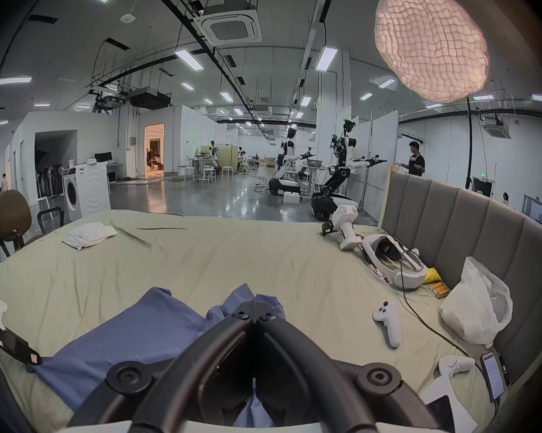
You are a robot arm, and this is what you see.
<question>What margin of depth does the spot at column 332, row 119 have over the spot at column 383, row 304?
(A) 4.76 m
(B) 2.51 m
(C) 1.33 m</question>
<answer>A</answer>
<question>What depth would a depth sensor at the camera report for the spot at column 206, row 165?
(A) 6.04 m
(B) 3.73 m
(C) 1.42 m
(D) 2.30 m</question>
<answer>A</answer>
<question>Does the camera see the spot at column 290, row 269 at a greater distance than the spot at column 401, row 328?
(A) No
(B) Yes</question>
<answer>B</answer>
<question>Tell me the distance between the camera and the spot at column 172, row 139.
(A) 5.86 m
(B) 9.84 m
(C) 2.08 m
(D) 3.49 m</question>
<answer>A</answer>
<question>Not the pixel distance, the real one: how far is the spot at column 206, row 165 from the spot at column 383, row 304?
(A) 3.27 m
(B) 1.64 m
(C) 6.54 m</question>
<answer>C</answer>
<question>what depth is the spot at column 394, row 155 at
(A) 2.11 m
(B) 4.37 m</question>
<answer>A</answer>
